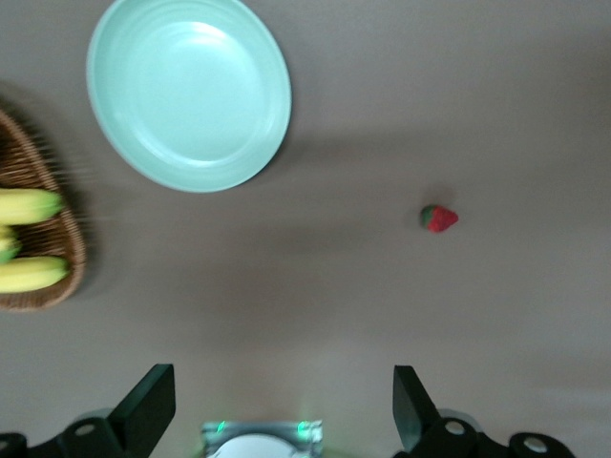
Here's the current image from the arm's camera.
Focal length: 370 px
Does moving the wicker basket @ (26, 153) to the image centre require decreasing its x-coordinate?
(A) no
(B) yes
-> (A)
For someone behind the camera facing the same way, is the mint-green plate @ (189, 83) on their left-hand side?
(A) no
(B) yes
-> (B)
